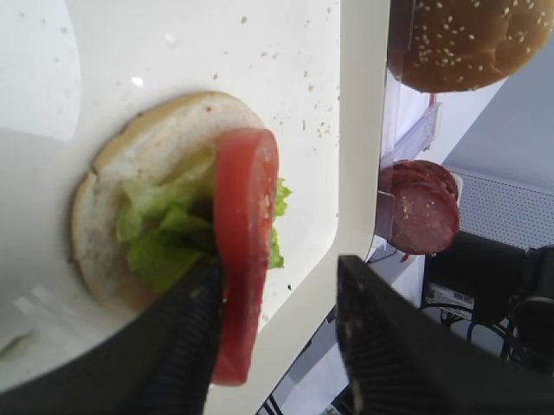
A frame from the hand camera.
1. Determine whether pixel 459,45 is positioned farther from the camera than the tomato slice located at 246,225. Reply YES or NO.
YES.
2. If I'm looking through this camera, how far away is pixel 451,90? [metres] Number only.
0.247
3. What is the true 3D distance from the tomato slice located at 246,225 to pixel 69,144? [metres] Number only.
0.055
